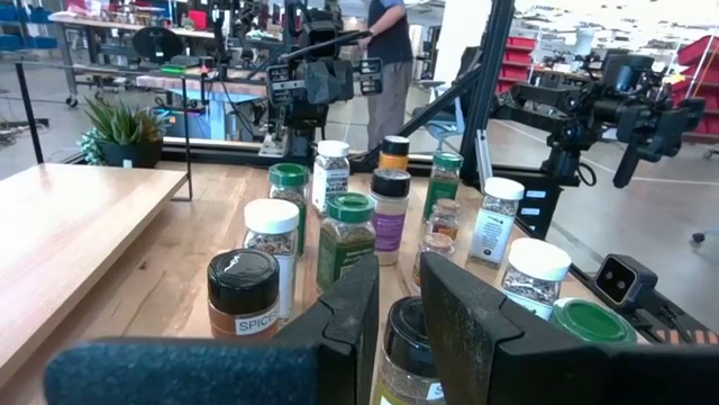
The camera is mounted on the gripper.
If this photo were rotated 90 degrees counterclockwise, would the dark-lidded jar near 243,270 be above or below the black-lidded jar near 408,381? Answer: below
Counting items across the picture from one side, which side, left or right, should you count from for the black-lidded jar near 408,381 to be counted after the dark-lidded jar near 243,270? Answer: left
